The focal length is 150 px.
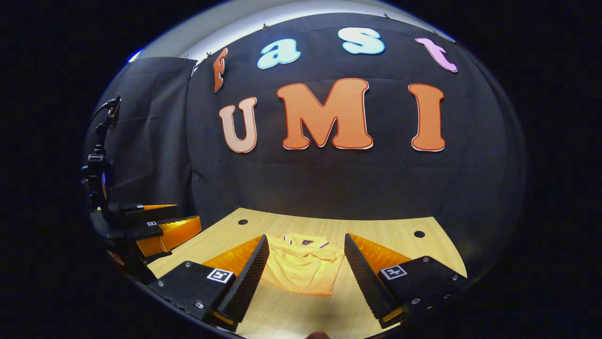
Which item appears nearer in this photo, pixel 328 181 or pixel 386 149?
pixel 386 149

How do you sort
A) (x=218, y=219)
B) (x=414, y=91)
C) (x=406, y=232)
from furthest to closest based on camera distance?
1. (x=218, y=219)
2. (x=406, y=232)
3. (x=414, y=91)

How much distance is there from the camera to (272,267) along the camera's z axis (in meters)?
0.388

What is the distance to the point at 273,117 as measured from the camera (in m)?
0.590

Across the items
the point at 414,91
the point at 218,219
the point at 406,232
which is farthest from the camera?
the point at 218,219

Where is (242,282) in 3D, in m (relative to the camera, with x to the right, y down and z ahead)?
(-0.038, 0.079, 0.068)

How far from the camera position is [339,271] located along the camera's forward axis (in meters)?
0.353

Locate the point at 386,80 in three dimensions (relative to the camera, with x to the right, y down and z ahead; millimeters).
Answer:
(311, -391, 388)

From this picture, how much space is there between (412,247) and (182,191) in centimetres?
123.0

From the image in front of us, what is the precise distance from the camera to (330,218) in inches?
27.49

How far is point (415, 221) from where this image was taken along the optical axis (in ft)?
1.714

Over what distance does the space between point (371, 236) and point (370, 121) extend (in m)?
0.496

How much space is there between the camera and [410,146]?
452 millimetres

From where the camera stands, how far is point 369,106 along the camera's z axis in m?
0.452

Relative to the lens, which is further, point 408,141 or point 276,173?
point 276,173

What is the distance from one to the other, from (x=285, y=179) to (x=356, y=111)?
44.9 centimetres

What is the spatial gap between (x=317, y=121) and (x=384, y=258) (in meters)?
0.538

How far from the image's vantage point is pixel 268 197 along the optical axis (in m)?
0.776

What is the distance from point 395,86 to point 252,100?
607mm

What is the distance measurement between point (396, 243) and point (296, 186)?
0.510 metres

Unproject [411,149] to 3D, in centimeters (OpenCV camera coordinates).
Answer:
(40.9, -10.5, 45.5)

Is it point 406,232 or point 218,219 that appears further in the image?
point 218,219

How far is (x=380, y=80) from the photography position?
398 millimetres
